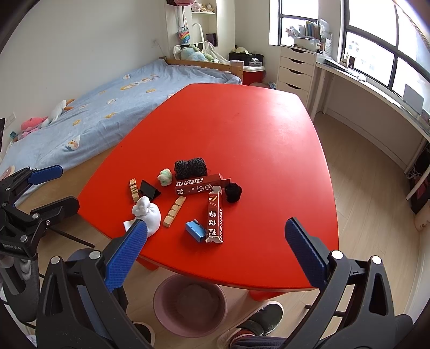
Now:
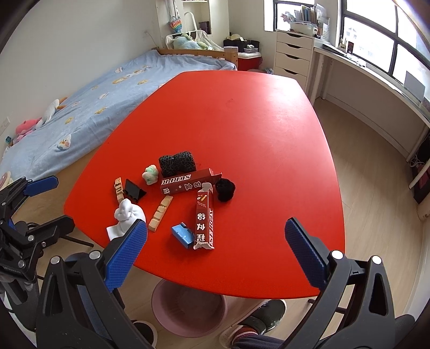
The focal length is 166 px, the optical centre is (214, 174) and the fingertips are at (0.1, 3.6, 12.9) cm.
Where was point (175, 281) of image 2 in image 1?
[187, 272]
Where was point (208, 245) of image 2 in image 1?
[218, 238]
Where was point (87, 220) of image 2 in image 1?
[101, 216]
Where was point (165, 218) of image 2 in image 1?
[179, 215]
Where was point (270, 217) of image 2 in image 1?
[273, 217]
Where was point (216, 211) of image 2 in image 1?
[225, 210]
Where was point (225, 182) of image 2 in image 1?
[233, 186]
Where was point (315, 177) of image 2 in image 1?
[312, 186]
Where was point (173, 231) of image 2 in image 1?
[187, 226]
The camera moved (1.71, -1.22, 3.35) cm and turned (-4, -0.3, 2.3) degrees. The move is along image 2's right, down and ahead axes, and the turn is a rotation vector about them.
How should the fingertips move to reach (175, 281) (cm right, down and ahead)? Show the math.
Same point in image 1: (187, 272)
Lens distortion: too large to triangulate
Estimated depth ~ 16.5 cm
Right of the camera ~ -4.7 cm
Down from the camera ~ 12.9 cm
From the fingertips = (right, down, depth) - fingertips = (-4.7, 12.9, 16.5) - (0.1, 3.6, 12.9) = (-4.8, 9.3, 3.6) cm
Between the fingers? no
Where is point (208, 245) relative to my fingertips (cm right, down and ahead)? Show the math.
Same point in image 1: (218, 238)
Lens distortion: small
Corrected for the turn = (218, 238) rotated by (4, 0.3, -2.3) degrees = (221, 225)
Disparity in y = 225 - 245 = -20 px
Pixels from centre = 225 - 174 = 51 px
Depth = (focal length * move down - pixels from centre * move ahead) / disparity = (166 * (-1.22) - 51 * 3.35) / (-20) = (-202.52 - 170.85) / (-20) = -373.37 / (-20) = 18.7 cm
Right of the camera ~ -0.8 cm
Down from the camera ~ 8.6 cm
From the fingertips = (right, down, depth) - fingertips = (-0.8, 8.6, 18.7) - (0.1, 3.6, 12.9) = (-0.9, 5.0, 5.8) cm
Between the fingers? no
